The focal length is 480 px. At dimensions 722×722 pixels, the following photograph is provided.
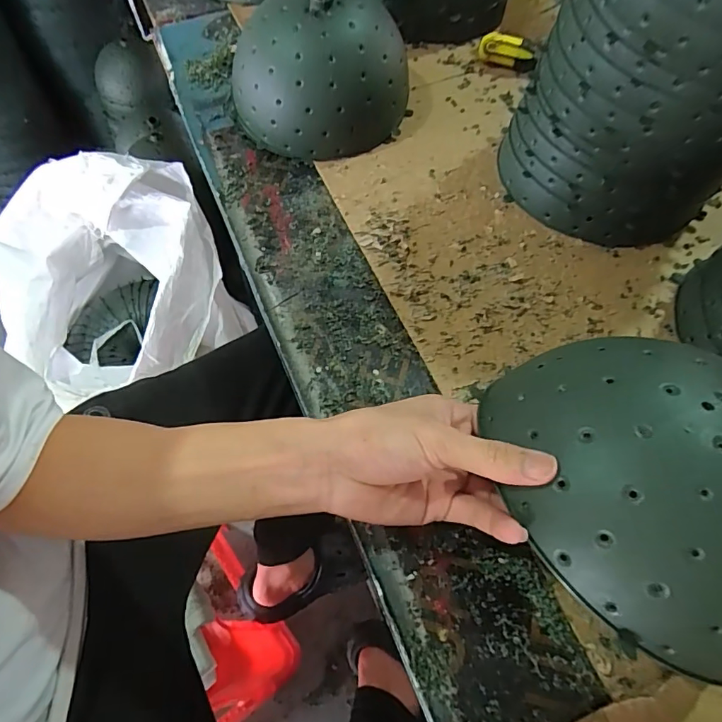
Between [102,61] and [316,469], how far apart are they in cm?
150.3

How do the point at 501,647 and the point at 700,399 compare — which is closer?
the point at 700,399

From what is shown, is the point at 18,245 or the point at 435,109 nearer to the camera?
the point at 435,109

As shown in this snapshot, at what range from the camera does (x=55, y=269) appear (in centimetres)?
98.2

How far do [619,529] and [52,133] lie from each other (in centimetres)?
190.9

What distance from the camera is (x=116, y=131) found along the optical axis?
1.353m

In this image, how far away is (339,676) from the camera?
94.0cm

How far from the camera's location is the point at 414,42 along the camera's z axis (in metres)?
0.663

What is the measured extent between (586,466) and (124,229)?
970 mm

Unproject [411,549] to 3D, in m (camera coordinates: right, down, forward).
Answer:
(0.036, 0.141, 0.362)

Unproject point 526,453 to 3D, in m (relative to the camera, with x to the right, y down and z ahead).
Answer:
(0.085, 0.049, 0.261)

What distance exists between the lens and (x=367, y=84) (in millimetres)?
508

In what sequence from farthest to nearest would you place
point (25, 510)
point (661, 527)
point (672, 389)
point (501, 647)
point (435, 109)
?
point (435, 109) > point (501, 647) > point (25, 510) > point (672, 389) > point (661, 527)

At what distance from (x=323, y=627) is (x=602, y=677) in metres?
0.775

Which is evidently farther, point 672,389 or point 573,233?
point 573,233

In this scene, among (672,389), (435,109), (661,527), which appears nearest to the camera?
(661,527)

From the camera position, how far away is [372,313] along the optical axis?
0.462m

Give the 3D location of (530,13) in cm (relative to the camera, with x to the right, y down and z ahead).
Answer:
(20.6, -43.3, 63.0)

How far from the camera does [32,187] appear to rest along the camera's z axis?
36.57 inches

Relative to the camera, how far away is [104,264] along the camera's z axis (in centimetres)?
111.1

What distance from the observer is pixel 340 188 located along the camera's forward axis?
1.750 ft

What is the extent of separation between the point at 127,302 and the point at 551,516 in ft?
3.507

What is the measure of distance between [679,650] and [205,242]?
0.922m
